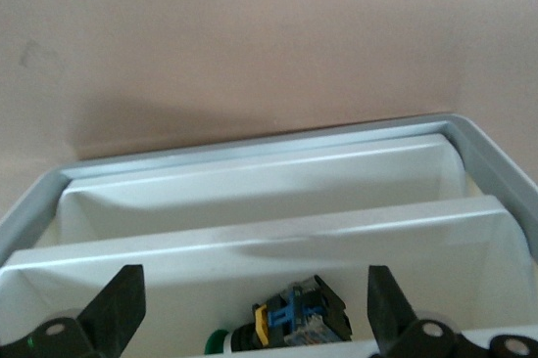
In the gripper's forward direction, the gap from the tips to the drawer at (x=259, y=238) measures 2 centimetres.
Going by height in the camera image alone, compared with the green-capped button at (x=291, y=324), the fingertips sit higher.
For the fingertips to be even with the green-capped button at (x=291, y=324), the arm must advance 3 centimetres.
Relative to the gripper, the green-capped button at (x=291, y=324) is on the right.
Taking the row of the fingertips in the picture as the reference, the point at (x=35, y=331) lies below it.
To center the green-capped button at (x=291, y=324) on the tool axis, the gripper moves 2 centimetres right and 3 centimetres down.
